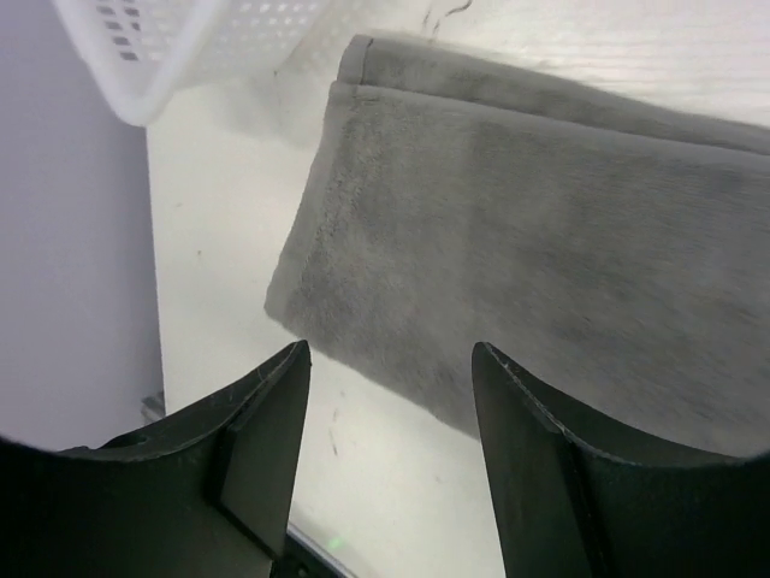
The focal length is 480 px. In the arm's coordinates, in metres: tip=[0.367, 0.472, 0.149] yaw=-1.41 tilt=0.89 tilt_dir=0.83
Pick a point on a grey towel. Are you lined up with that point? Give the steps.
Grey towel: at (579, 228)
Going straight down, the gripper lands at: (534, 291)
Error right in the picture ~ 0.020 m
Error up in the picture ~ 0.033 m
Picture right, in the arm's axes = (cos(yaw), sin(yaw)) = (cos(-1.41), sin(-1.41)) = (0.160, -0.987)
Picture up, in the arm's axes = (-sin(yaw), cos(yaw)) = (0.987, 0.160)
Move = error right * picture right + error up * picture up = 0.020 * (0.160, -0.987) + 0.033 * (0.987, 0.160) = (0.036, -0.014) m
New position = tip + move = (0.367, 0.472) + (0.036, -0.014) = (0.403, 0.458) m
Length of the move = sqrt(0.036**2 + (-0.014)**2) = 0.039 m
Lined up (within 0.02 m)? 0.039 >= 0.02, so no
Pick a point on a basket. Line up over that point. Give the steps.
Basket: at (146, 48)
Going straight down, the gripper lands at: (534, 291)
Error right in the picture ~ -0.203 m
Error up in the picture ~ 0.129 m
Picture right, in the arm's axes = (cos(yaw), sin(yaw)) = (cos(-1.41), sin(-1.41)) = (0.160, -0.987)
Picture up, in the arm's axes = (-sin(yaw), cos(yaw)) = (0.987, 0.160)
Move = error right * picture right + error up * picture up = -0.203 * (0.160, -0.987) + 0.129 * (0.987, 0.160) = (0.095, 0.221) m
New position = tip + move = (0.367, 0.472) + (0.095, 0.221) = (0.462, 0.693) m
Length of the move = sqrt(0.095**2 + 0.221**2) = 0.241 m
Lined up already (within 0.02 m)? 0.241 >= 0.02, so no
